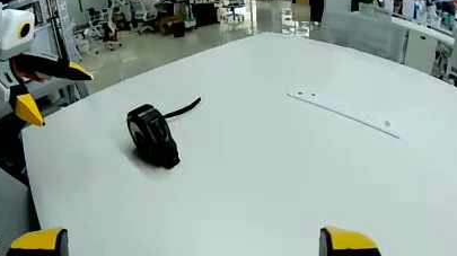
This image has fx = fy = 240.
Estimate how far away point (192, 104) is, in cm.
53.5
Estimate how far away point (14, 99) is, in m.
0.23
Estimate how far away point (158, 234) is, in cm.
27.4
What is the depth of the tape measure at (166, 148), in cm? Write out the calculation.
True size ≈ 8.7 cm
Edge pixels: (163, 114), (169, 168)
Size in pixels = √((169 - 163)² + (168 - 114)²) = 54 px
Distance from the camera = focal length × true size / size in pixels = 240 × 8.7 / 54 = 38.7 cm
